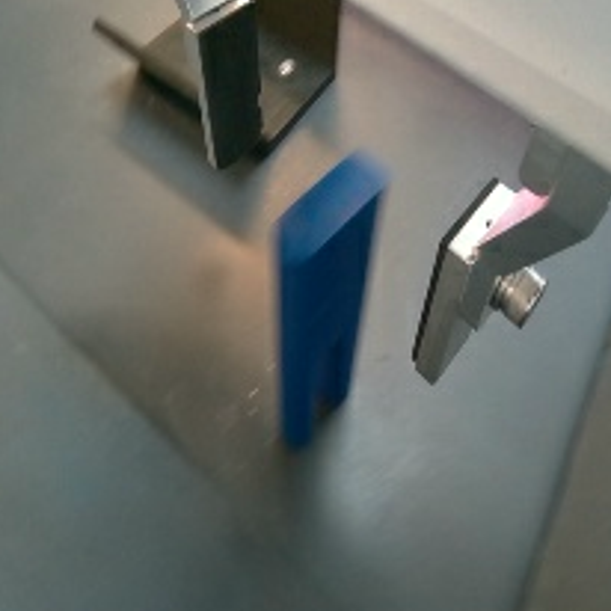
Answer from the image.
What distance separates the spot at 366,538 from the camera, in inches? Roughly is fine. 8 inches or so.
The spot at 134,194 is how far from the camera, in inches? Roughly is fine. The spot at 134,194 sits about 11 inches away.
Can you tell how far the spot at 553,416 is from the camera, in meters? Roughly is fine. I'd say 0.22 meters.
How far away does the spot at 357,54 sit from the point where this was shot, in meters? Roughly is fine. Depth: 0.35 meters.
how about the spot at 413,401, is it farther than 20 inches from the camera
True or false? False
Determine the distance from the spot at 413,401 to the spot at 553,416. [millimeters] Best guess: 68 millimeters.
